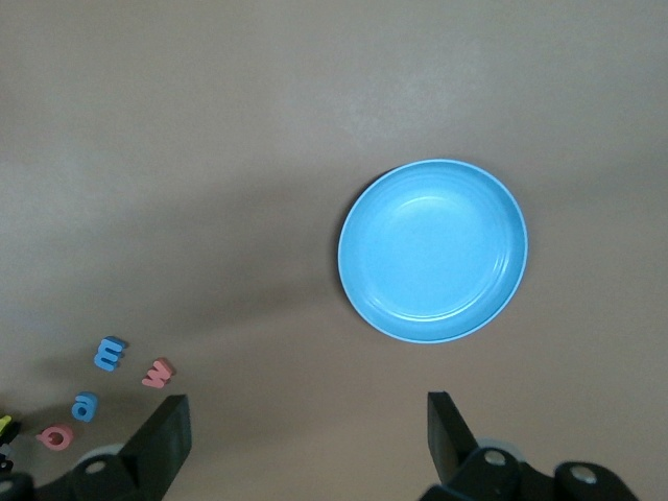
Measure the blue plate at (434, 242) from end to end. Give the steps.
Actual span ≈ 19.7 cm
Edge pixels: (338, 251), (527, 251)
Apparent span = 527 - 338 = 189 px
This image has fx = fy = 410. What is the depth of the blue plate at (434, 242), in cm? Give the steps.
Depth = focal length * actual span / apparent span = 410 * 19.7 / 189 = 42.7 cm
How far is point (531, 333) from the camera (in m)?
0.470
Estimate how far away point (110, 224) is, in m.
0.429
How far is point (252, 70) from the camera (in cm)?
39.6
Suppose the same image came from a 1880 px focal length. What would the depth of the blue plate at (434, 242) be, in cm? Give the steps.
Depth = focal length * actual span / apparent span = 1880 * 19.7 / 189 = 196.0 cm
